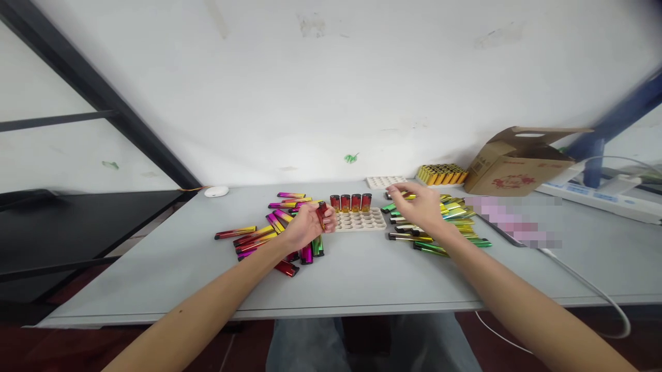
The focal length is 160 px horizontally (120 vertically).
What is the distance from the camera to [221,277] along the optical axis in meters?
0.224

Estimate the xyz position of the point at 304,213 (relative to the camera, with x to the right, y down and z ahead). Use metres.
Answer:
(-0.049, 0.058, 0.266)

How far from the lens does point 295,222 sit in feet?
0.858

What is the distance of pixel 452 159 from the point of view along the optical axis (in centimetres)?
49.6

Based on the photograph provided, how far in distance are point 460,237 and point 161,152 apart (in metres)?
0.730

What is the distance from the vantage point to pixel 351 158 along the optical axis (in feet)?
1.601

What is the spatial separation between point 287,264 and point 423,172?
18.61 inches

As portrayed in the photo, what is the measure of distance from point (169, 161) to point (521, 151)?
3.100ft

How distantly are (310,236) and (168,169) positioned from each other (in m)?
0.502

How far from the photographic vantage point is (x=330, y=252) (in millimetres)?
310

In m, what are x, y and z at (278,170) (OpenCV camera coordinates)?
(-0.173, -0.064, 0.511)

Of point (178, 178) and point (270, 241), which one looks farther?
point (178, 178)

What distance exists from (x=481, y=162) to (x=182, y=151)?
32.15 inches

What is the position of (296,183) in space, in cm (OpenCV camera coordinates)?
(-12.1, -1.3, 52.4)

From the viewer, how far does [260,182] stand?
0.526m

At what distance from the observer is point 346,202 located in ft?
1.240

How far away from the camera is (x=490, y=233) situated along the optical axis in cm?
32.6

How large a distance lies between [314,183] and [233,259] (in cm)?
31.9

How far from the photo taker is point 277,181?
52.3cm
